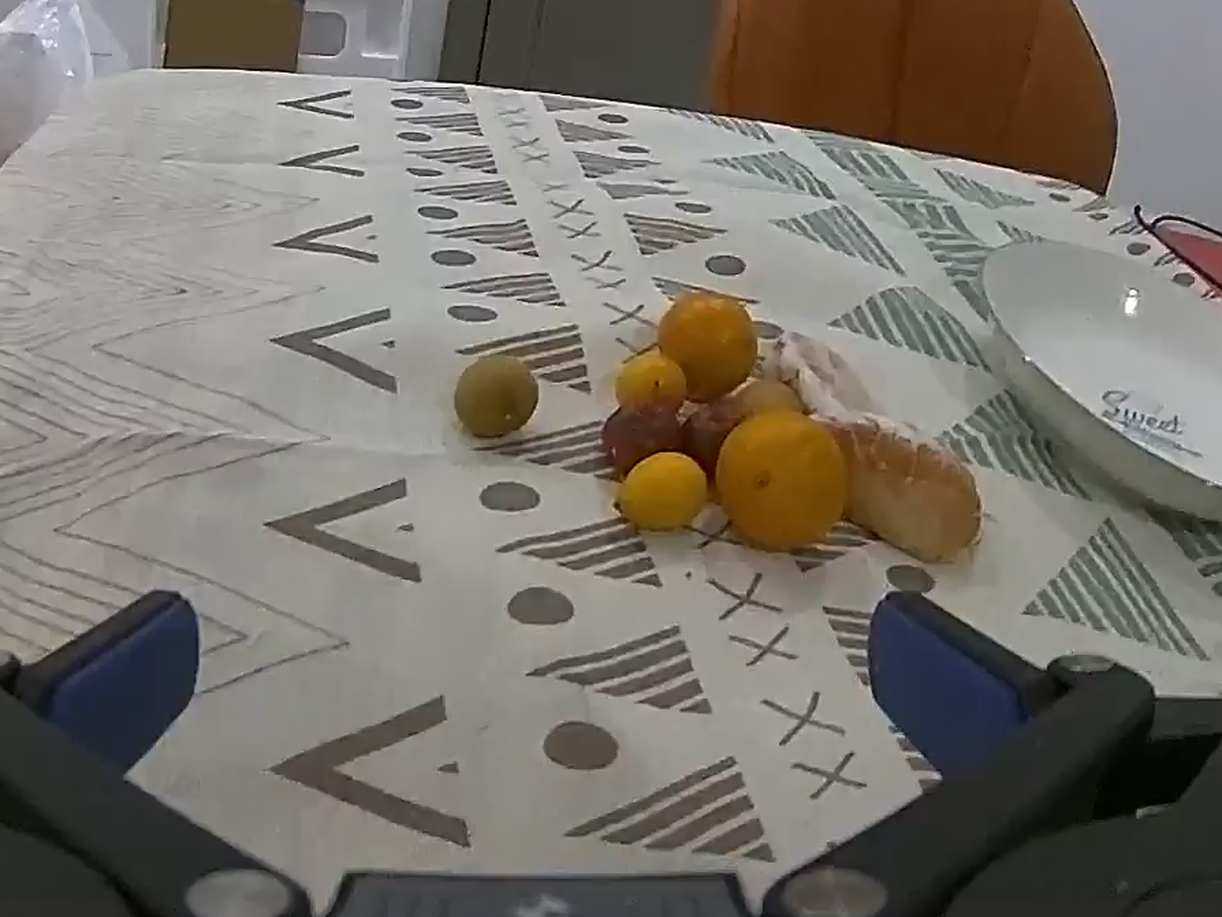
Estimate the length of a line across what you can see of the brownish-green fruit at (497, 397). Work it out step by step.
True size ≈ 2.7 cm
Edge pixels: (454, 397), (537, 397)
Apparent size = 537 − 454 = 83 px
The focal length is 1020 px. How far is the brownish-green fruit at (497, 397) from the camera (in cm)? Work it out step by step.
Depth = focal length × true size / apparent size = 1020 × 2.7 / 83 = 33.2 cm
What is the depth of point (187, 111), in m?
0.527
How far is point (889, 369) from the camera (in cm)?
41.7
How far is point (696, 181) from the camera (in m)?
0.542
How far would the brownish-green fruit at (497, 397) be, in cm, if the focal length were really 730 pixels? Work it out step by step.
Depth = focal length × true size / apparent size = 730 × 2.7 / 83 = 23.7 cm
